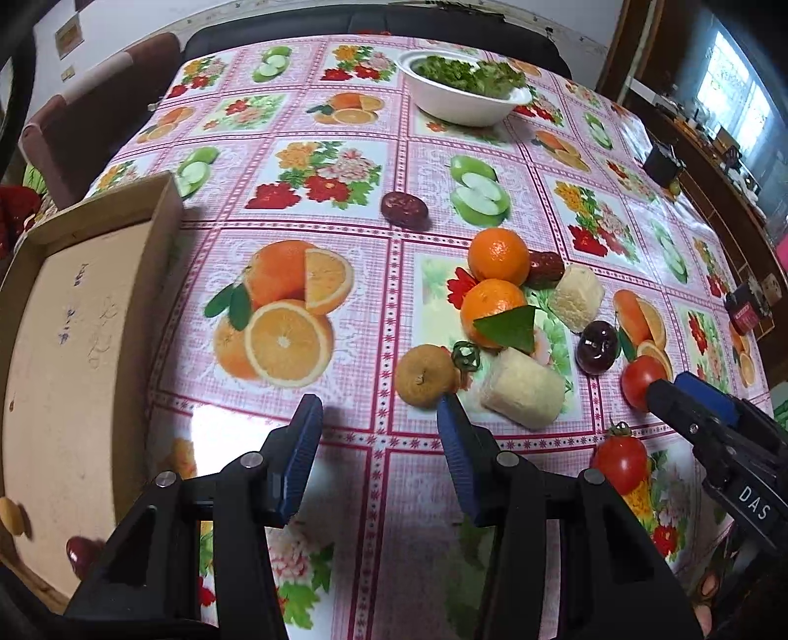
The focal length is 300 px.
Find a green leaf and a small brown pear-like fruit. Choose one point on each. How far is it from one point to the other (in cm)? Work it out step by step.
Green leaf: pixel (509, 327), depth: about 12.5 cm
Small brown pear-like fruit: pixel (426, 375), depth: about 12.5 cm
Offset in the image plane: about 4.3 cm
Depth offset = 12.5 - 12.5 = 0.0 cm
Distance = sqrt(offset in the image plane^2 + depth offset^2) = sqrt(4.3^2 + 0.0^2) = 4.3 cm
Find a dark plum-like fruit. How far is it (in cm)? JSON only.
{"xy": [597, 346], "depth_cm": 13.4}
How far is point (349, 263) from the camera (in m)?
0.173
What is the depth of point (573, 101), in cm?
32.0
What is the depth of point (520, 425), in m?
0.134
